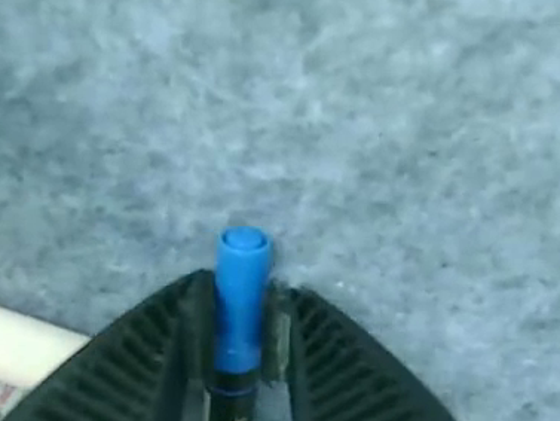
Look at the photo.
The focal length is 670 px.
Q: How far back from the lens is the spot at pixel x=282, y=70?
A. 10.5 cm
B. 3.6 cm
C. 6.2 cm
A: A. 10.5 cm
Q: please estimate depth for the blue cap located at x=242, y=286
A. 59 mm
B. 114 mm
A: B. 114 mm
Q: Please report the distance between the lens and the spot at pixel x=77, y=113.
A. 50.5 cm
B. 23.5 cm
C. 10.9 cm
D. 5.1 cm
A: C. 10.9 cm
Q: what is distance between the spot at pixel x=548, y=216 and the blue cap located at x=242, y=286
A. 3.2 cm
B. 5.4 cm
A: B. 5.4 cm
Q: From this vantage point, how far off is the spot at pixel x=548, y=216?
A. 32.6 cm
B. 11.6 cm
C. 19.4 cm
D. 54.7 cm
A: B. 11.6 cm
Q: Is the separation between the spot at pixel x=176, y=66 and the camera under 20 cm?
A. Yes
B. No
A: A. Yes
